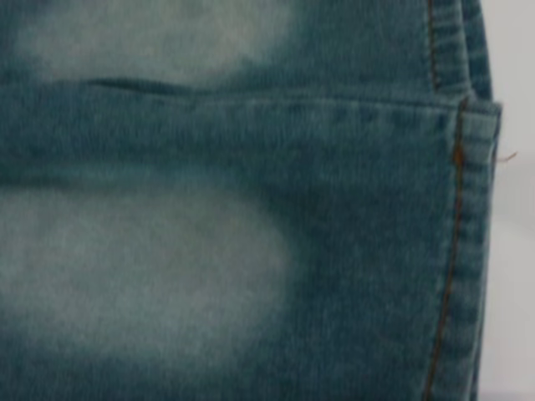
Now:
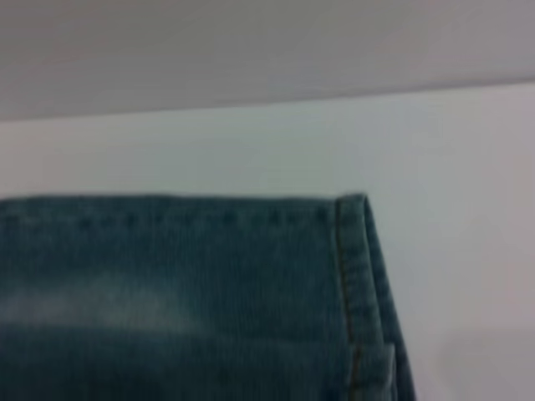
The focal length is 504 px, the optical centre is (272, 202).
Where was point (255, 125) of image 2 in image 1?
out of view
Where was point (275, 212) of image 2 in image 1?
out of view
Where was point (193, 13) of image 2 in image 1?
out of view
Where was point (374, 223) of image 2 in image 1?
out of view
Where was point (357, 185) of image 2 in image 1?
out of view
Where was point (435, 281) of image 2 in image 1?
out of view
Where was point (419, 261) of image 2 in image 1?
out of view
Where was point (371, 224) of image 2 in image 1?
out of view
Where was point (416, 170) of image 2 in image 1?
out of view
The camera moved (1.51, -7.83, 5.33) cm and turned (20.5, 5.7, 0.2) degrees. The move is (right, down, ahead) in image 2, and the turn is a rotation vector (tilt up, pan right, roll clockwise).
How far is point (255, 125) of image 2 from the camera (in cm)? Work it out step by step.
Same point in image 1: out of view, so can't triangulate
Depth ≈ 40.7 cm
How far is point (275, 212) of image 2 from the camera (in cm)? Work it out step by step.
Same point in image 1: out of view, so can't triangulate
Depth ≈ 34.6 cm
